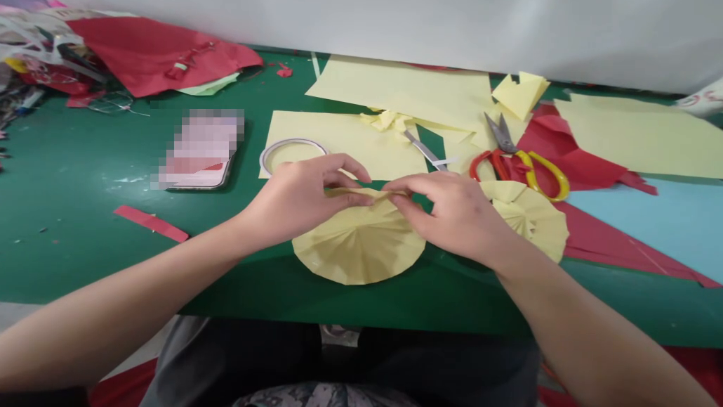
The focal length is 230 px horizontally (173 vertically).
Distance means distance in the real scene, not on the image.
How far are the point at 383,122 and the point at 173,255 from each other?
0.994 ft

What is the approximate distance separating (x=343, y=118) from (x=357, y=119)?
21mm

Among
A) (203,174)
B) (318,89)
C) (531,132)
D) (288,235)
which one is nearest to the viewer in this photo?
(288,235)

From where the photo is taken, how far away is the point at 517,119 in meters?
0.360

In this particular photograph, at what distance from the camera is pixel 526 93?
0.344 m

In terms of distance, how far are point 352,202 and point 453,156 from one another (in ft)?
0.665

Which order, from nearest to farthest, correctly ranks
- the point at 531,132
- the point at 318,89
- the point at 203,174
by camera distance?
the point at 203,174 < the point at 318,89 < the point at 531,132

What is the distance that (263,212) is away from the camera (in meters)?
0.147

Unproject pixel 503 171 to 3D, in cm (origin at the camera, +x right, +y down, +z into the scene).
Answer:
(18.5, -5.6, 30.5)

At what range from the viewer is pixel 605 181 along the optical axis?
31.1 centimetres

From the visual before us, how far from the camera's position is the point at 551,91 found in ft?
1.328

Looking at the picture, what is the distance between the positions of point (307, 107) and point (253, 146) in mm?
114

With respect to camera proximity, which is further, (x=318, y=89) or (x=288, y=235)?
(x=318, y=89)

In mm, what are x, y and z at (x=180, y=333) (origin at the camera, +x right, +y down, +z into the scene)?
(-198, 187, 256)

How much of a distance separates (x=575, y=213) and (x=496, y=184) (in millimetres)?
111

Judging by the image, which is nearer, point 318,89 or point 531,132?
point 318,89

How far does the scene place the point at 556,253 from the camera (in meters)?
0.250

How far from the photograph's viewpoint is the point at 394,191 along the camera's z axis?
204mm

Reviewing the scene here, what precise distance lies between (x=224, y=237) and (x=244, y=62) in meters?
0.393

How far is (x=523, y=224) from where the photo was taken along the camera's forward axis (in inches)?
9.84

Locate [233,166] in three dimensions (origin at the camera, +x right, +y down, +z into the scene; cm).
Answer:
(-15.6, -6.0, 26.4)

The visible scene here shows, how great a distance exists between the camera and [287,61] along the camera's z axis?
1.198 feet
